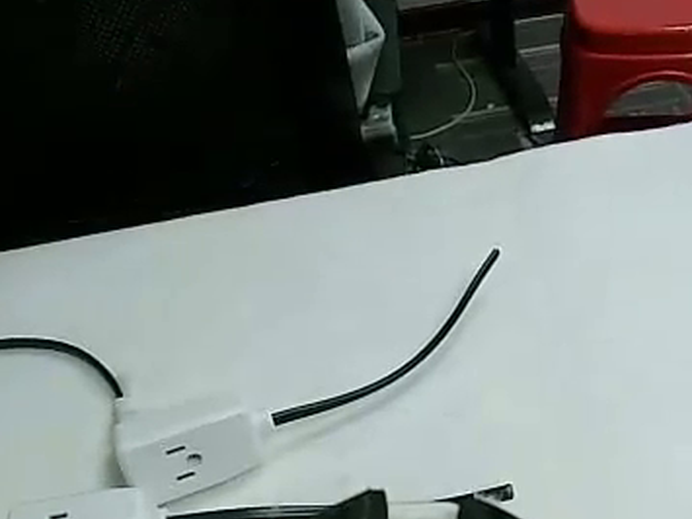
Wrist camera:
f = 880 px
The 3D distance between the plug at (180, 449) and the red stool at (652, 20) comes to 1.130 metres.
